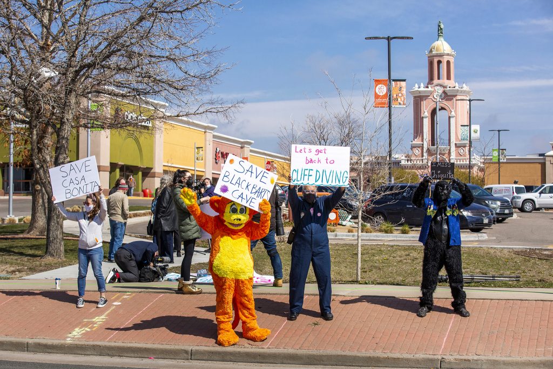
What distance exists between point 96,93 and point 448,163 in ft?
35.4

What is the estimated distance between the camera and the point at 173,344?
24.7 ft

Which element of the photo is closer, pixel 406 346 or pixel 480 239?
pixel 406 346

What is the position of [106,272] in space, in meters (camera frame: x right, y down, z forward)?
(-3.36, 1.74, 12.55)

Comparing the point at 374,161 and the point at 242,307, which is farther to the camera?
the point at 374,161

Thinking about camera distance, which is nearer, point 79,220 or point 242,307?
point 242,307

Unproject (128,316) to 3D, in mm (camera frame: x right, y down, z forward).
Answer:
(-2012, 1796, 8625)

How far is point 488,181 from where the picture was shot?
76562 millimetres

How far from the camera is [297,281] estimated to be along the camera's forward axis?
813 centimetres

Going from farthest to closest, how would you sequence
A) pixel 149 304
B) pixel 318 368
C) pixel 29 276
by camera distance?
pixel 29 276 > pixel 149 304 > pixel 318 368

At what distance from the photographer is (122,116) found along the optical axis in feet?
50.2

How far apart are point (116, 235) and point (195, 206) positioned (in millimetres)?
6935

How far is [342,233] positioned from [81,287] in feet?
36.4

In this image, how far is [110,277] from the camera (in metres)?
10.8

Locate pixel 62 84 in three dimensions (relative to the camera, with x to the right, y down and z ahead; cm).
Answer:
(-455, -213, 1353)

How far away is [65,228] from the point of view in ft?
73.2

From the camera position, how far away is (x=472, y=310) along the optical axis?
8.27m

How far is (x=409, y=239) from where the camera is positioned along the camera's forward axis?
18.3 meters

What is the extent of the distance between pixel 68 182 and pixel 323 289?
3.89m

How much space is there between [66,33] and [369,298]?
8.97 metres

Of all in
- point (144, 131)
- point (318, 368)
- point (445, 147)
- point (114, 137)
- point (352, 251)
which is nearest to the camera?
point (318, 368)

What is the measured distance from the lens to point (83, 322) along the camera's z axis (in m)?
8.48

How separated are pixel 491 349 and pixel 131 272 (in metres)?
6.25
